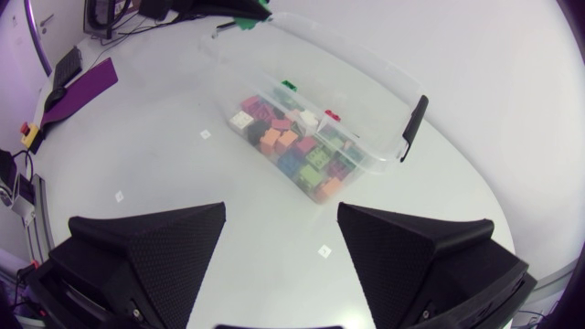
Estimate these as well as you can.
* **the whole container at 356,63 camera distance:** 0.29 meters
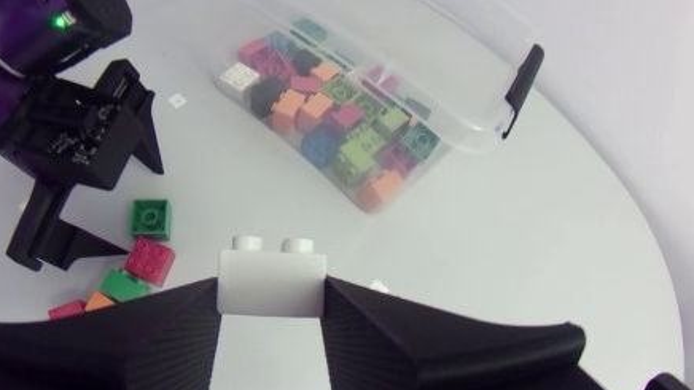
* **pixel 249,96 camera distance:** 0.34 meters
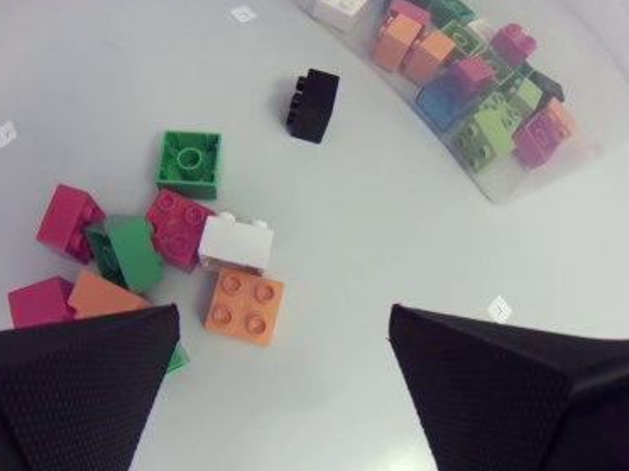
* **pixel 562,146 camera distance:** 0.17 meters
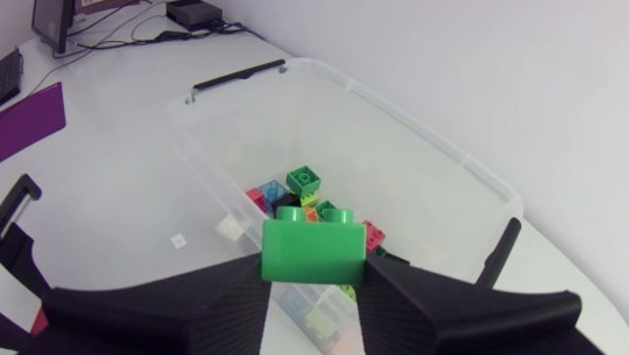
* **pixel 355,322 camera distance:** 0.14 meters
